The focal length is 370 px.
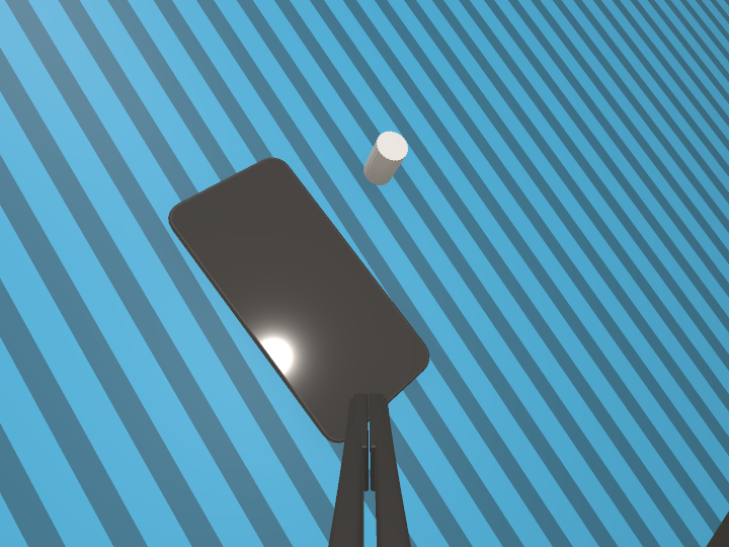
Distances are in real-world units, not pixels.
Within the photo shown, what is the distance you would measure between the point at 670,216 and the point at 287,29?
341 mm

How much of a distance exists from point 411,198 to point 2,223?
0.226 metres

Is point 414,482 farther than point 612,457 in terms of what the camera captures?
No

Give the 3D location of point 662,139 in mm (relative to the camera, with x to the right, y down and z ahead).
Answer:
(271, -122, 335)

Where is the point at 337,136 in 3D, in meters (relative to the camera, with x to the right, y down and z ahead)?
(-0.018, -0.093, 0.249)

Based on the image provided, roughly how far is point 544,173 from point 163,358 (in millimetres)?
289

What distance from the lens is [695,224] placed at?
1.039 ft

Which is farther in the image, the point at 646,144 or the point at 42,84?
the point at 646,144

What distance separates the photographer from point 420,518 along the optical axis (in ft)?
0.655

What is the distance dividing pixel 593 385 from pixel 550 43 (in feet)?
0.963

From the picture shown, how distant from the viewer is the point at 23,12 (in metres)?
0.216

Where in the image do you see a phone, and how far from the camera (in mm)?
[300, 292], 207 mm

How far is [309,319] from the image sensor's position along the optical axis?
204mm

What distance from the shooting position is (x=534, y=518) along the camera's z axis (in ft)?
0.707

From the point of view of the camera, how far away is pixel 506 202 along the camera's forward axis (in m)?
0.271

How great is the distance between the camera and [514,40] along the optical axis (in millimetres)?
319

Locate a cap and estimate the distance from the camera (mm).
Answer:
[385, 158], 218 mm

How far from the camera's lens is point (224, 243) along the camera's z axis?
0.203m

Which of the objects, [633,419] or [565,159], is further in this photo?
[565,159]
